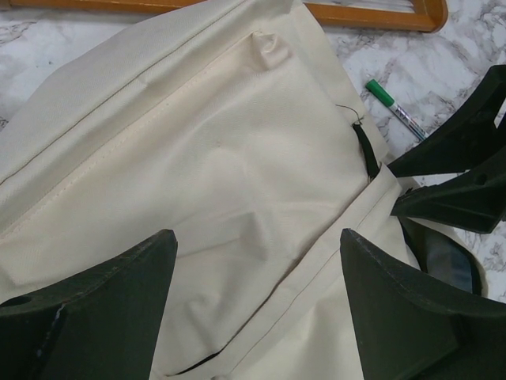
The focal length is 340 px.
**Question:** Which way is the fabric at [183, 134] from the fingertips, left or right, and how far (cm)? A rough figure will do.
**Answer:** 5 cm to the left

**Question:** I need the distance from the fingertips to the green marker. Measure in cm. A rough figure will do.
**Answer:** 33 cm

**Question:** How far ahead along the tool axis is the fabric from the TCP (cm)? A rough figure will do.
**Answer:** 9 cm

